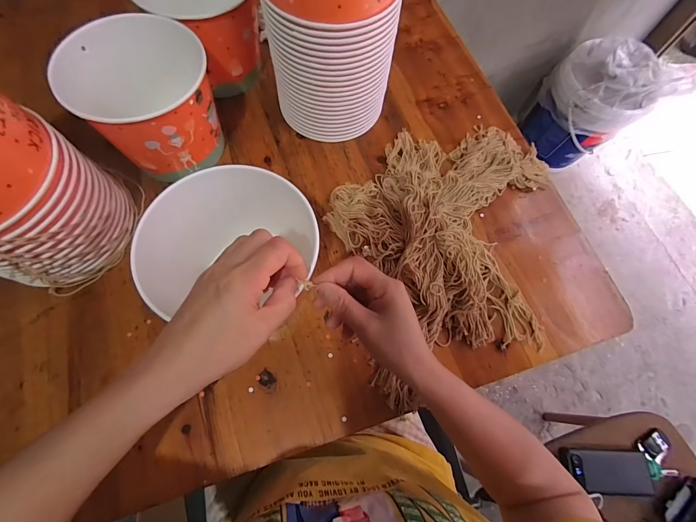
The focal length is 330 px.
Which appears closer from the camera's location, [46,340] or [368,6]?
[368,6]

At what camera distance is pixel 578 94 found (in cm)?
101.4

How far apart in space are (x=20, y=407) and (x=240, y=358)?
33.3 centimetres

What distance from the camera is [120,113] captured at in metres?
0.420

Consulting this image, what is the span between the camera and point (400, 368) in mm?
280

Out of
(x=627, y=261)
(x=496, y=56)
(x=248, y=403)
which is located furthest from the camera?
(x=627, y=261)

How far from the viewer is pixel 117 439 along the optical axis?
21.1cm

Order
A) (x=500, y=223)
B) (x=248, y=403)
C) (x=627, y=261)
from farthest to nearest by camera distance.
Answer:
1. (x=627, y=261)
2. (x=500, y=223)
3. (x=248, y=403)

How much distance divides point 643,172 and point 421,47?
1.336m

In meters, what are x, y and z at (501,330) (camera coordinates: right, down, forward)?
(0.195, 0.088, 0.415)

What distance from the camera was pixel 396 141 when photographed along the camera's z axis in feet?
1.641

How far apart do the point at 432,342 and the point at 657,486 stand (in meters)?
0.599

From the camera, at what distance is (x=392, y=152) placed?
0.497 meters

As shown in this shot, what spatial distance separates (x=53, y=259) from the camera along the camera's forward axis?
363 mm

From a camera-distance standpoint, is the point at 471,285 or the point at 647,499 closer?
the point at 471,285

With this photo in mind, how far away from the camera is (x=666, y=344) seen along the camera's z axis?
1.102 metres

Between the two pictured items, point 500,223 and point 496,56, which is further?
point 496,56

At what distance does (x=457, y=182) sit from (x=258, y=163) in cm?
29.2

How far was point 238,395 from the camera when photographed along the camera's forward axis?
0.378 m

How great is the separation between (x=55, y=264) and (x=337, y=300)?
13.21 inches

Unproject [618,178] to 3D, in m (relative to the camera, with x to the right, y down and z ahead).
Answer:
(1.115, -0.341, 1.348)

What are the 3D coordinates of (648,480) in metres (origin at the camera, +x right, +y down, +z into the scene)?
(0.557, 0.407, 0.606)

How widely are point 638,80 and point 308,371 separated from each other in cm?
125.5
